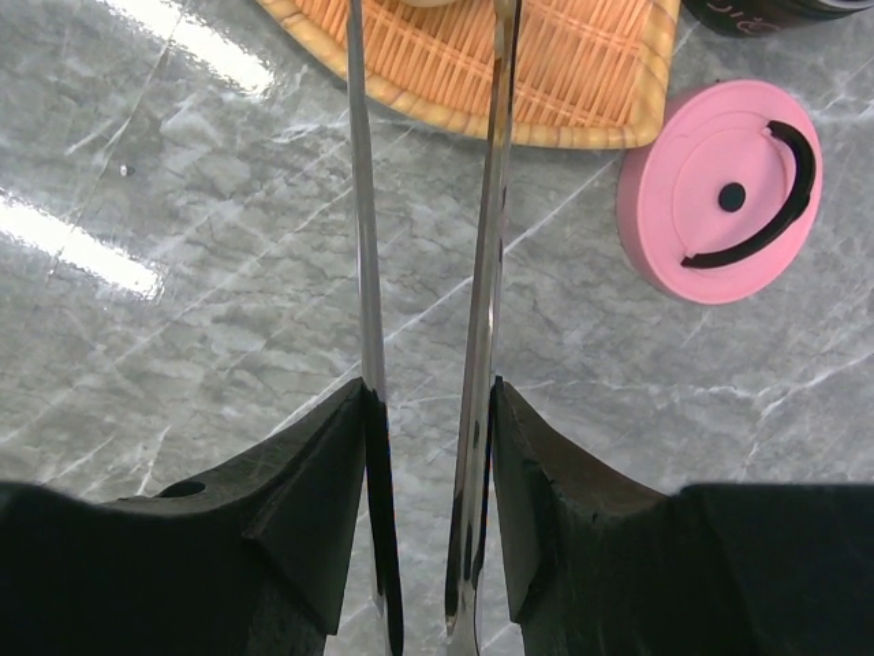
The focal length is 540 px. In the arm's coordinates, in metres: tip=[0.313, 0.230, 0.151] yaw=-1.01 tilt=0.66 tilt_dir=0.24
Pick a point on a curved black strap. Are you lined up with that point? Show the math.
Curved black strap: pixel (796, 204)
Where the gripper would land if lowered straight down: (376, 294)
Offset right in the image: about 0.203 m
Offset up in the image: about 0.046 m
Image right, in the arm's axes = (cos(yaw), sin(yaw)) = (cos(-1.01), sin(-1.01)) = (0.532, -0.847)
Image up, in the arm's axes = (-sin(yaw), cos(yaw)) = (0.847, 0.532)
Move = offset right * image right + offset up * image up = 0.203 * (0.532, -0.847) + 0.046 * (0.847, 0.532) = (0.147, -0.147) m
Goal = tip + move = (0.313, 0.230) + (0.147, -0.147) = (0.460, 0.083) m
Length of the move = sqrt(0.147^2 + (-0.147)^2) = 0.208 m
Lined up (within 0.02 m)? 0.208 >= 0.02, so no
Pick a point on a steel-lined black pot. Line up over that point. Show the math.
Steel-lined black pot: pixel (735, 19)
Where the gripper would land if lowered straight down: (376, 294)
Offset right in the image: about 0.180 m
Offset up in the image: about 0.135 m
Image right, in the arm's axes = (cos(yaw), sin(yaw)) = (cos(-1.01), sin(-1.01)) = (0.532, -0.847)
Image up, in the arm's axes = (-sin(yaw), cos(yaw)) = (0.847, 0.532)
Move = offset right * image right + offset up * image up = 0.180 * (0.532, -0.847) + 0.135 * (0.847, 0.532) = (0.210, -0.081) m
Goal = tip + move = (0.313, 0.230) + (0.210, -0.081) = (0.523, 0.149) m
Length of the move = sqrt(0.210^2 + (-0.081)^2) = 0.225 m
Lined up before the move (within 0.02 m)? 0.225 >= 0.02, so no
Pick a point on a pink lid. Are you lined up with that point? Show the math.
Pink lid: pixel (717, 201)
Where the gripper would land if lowered straight down: (376, 294)
Offset right in the image: about 0.191 m
Offset up in the image: about 0.047 m
Image right, in the arm's axes = (cos(yaw), sin(yaw)) = (cos(-1.01), sin(-1.01)) = (0.532, -0.847)
Image up, in the arm's axes = (-sin(yaw), cos(yaw)) = (0.847, 0.532)
Move = offset right * image right + offset up * image up = 0.191 * (0.532, -0.847) + 0.047 * (0.847, 0.532) = (0.141, -0.137) m
Goal = tip + move = (0.313, 0.230) + (0.141, -0.137) = (0.454, 0.093) m
Length of the move = sqrt(0.141^2 + (-0.137)^2) = 0.197 m
Lined up (within 0.02 m)? 0.197 >= 0.02, so no
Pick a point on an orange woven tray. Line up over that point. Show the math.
Orange woven tray: pixel (593, 67)
Where the gripper would land if lowered straight down: (376, 294)
Offset right in the image: about 0.105 m
Offset up in the image: about 0.110 m
Image right, in the arm's axes = (cos(yaw), sin(yaw)) = (cos(-1.01), sin(-1.01)) = (0.532, -0.847)
Image up, in the arm's axes = (-sin(yaw), cos(yaw)) = (0.847, 0.532)
Move = offset right * image right + offset up * image up = 0.105 * (0.532, -0.847) + 0.110 * (0.847, 0.532) = (0.149, -0.030) m
Goal = tip + move = (0.313, 0.230) + (0.149, -0.030) = (0.462, 0.200) m
Length of the move = sqrt(0.149^2 + (-0.030)^2) = 0.152 m
Lined up before the move (within 0.02 m)? 0.152 >= 0.02, so no
